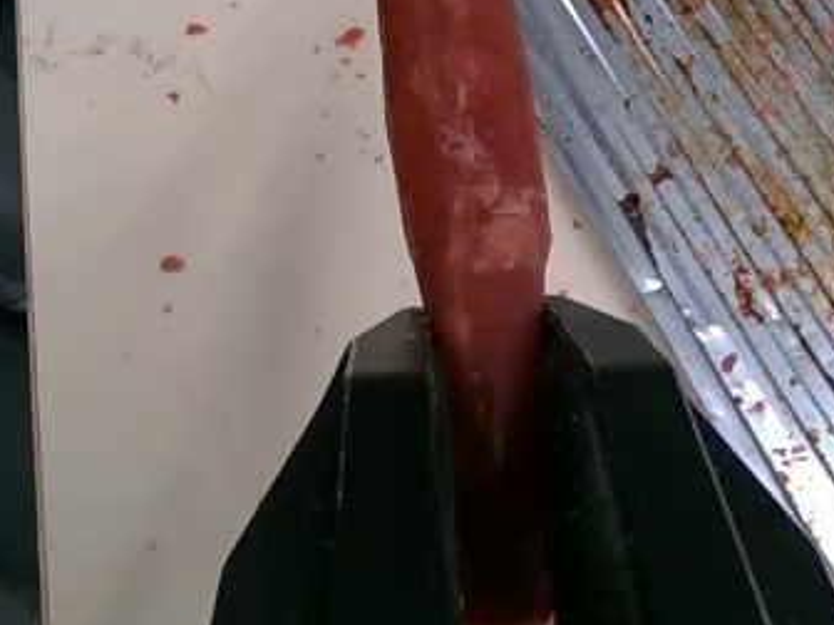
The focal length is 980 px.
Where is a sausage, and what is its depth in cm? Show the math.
Pixel: (455, 130)
Edges: (409, 240), (546, 218)
Apparent size = sqrt((546 - 409)^2 + (240 - 218)^2) = 139 px
Real size ≈ 1.3 cm
Depth = focal length * real size / apparent size = 980 * 1.3 / 139 = 9.2 cm
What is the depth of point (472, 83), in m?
0.095
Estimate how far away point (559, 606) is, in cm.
8.4
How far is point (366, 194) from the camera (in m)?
0.255
